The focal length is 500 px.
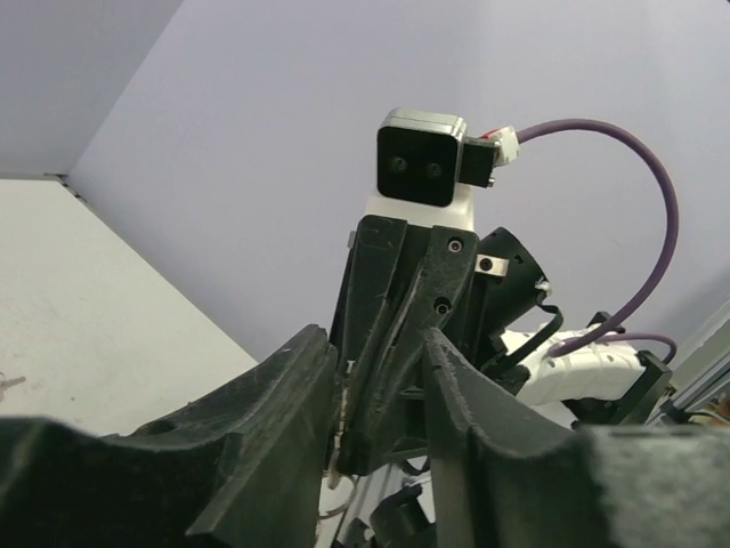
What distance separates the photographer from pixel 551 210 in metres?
0.803

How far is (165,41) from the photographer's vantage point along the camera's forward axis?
2.810 feet

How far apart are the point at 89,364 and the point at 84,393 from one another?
46mm

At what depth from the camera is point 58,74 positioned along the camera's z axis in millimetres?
752

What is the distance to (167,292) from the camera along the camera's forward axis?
2.704 ft

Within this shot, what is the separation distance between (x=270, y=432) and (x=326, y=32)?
2.728 ft

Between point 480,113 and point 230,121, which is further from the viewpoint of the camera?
point 230,121

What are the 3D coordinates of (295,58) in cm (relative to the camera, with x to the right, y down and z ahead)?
(-11.2, -35.2, 81.8)

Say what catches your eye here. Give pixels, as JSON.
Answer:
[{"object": "key", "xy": [341, 400]}]

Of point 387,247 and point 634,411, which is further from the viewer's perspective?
point 634,411

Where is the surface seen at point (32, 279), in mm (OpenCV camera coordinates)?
(-421, 7, 644)

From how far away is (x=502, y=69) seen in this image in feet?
2.565

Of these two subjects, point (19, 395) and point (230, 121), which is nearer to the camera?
point (19, 395)

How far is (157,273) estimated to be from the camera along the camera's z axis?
849 mm

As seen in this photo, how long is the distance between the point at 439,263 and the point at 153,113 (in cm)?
82.1

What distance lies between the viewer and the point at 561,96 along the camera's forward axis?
0.777m

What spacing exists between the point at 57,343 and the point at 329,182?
1.485 feet

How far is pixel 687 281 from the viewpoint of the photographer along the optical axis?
2.631 feet
